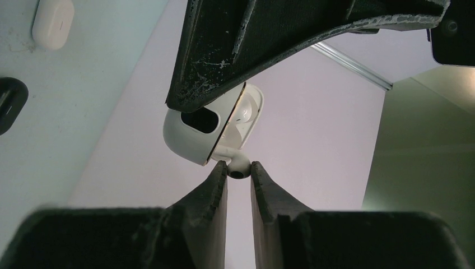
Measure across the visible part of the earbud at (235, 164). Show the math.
True size ~ 2.3 cm
Edges: (222, 145), (245, 177)
Size in pixels = sqrt((245 - 222)**2 + (177 - 145)**2) = 39 px
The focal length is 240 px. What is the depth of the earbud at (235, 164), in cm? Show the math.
Distance from the camera = focal length * true size / size in pixels = 240 * 2.3 / 39 = 14.2 cm
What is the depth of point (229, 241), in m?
0.75
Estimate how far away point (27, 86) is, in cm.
29.9
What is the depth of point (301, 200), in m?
0.84
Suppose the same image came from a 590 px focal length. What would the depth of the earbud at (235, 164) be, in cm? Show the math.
Distance from the camera = focal length * true size / size in pixels = 590 * 2.3 / 39 = 34.8 cm
